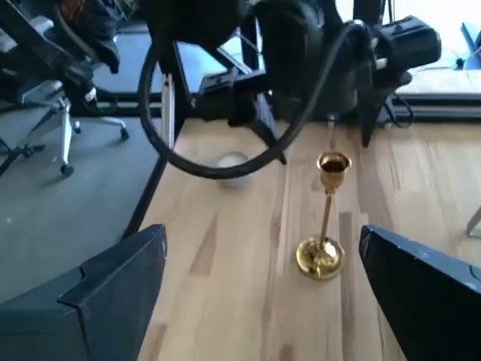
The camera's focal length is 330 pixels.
Question: How close are the fingertips to the tall holder at (320, 252), distance-wise?
[A] 1.204 m
[B] 0.206 m
[C] 0.668 m
[D] 0.371 m
Answer: [D]

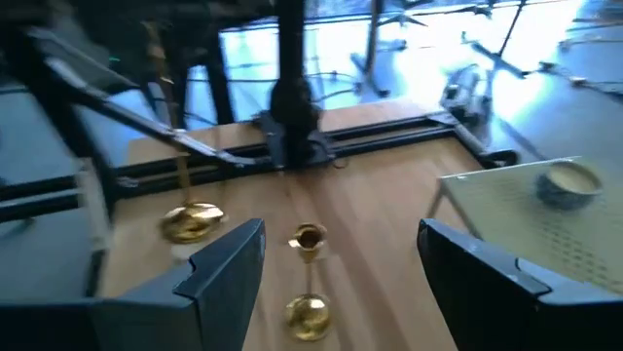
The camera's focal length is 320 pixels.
Question: How close are the fingertips to the gold holder at (308, 313), distance-wise?
[A] 0.202 m
[B] 0.367 m
[C] 0.111 m
Answer: [B]

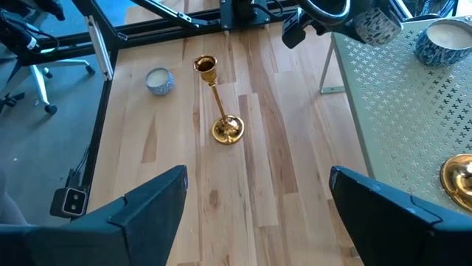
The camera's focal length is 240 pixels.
Question: How close are the fingertips to the round candle at (448, 35), distance-wise?
[A] 0.179 m
[B] 0.522 m
[C] 0.256 m
[D] 0.365 m
Answer: [D]

